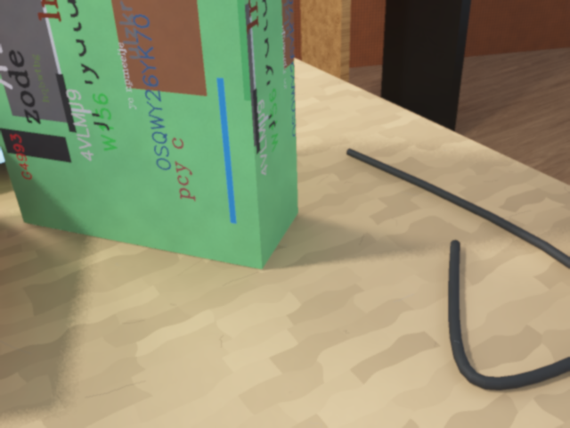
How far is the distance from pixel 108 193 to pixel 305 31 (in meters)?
2.003

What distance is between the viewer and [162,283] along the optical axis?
320 millimetres

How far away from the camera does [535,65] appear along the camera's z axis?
10.276 feet

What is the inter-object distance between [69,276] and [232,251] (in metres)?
0.090

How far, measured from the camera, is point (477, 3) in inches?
123.62

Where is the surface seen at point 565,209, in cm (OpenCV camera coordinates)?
(17.1, -0.2, 36.8)

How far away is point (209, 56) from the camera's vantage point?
27.1 centimetres

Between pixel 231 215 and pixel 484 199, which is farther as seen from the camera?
pixel 484 199

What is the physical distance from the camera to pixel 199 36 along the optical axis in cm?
26.8

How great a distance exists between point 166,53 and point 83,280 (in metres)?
0.130

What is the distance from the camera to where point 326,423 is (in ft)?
0.789

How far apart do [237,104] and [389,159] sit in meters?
0.183

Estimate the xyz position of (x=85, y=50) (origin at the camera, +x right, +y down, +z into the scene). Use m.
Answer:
(-0.097, -0.079, 0.293)

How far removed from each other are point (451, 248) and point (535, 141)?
2.254m

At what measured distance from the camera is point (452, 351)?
0.874ft

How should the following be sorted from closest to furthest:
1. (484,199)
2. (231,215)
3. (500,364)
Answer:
1. (500,364)
2. (231,215)
3. (484,199)

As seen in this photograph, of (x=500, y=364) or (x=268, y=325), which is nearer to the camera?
(x=500, y=364)

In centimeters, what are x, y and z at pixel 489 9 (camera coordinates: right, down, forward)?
(107.3, -107.3, 316.9)

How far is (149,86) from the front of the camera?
291 mm

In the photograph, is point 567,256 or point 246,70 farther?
point 567,256

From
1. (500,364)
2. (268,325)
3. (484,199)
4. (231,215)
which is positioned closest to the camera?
(500,364)

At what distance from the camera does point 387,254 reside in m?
0.335

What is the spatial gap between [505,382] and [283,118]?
167 millimetres
